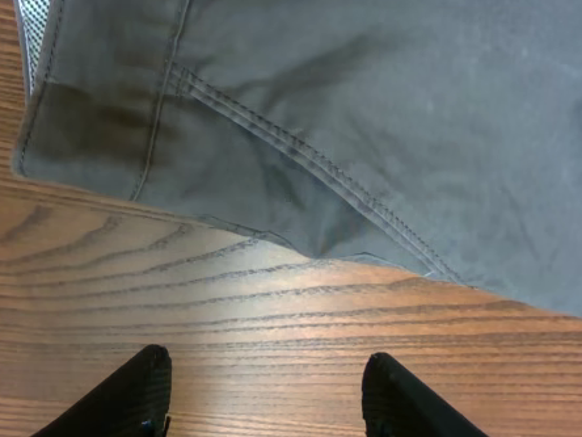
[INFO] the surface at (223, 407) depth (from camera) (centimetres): 24.1
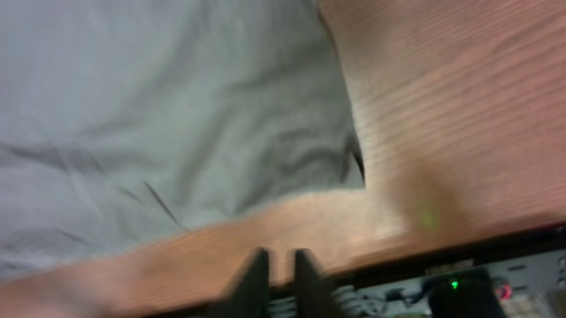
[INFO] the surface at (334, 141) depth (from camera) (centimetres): 22.6
